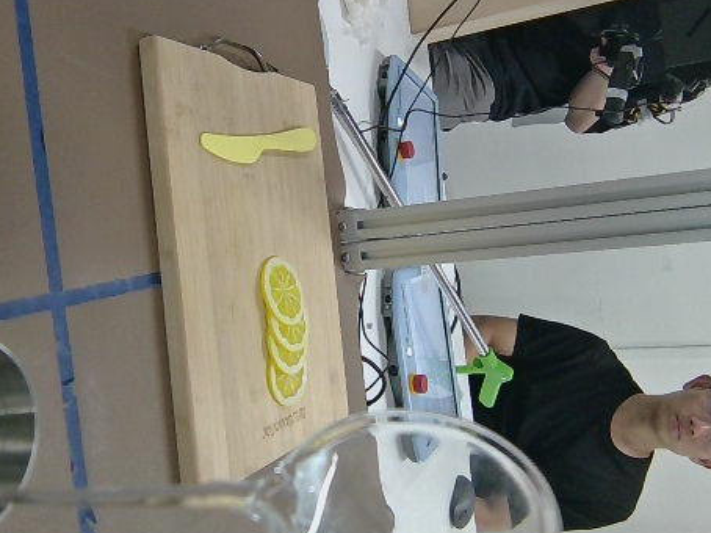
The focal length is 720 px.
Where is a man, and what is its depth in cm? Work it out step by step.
Pixel: (573, 409)
Edges: (582, 529), (630, 375)
Size in pixels = √((630 - 582)² + (529 - 375)²) = 161 px
True size ≈ 37.2 cm
Depth = focal length · true size / size in pixels = 720 · 37.2 / 161 = 166.4 cm
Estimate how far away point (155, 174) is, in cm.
51.0
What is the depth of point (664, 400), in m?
1.638
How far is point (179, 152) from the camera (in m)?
0.517
